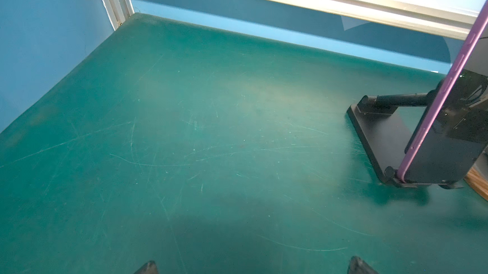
Input: If the gripper moved sideways into the purple-edged phone, which side of the gripper, left or right, would lead into the contact, as the camera sees it?
Output: right
Input: Which thirds line would the purple-edged phone have to cross the centre of the frame to reach: right or left?
Output: left
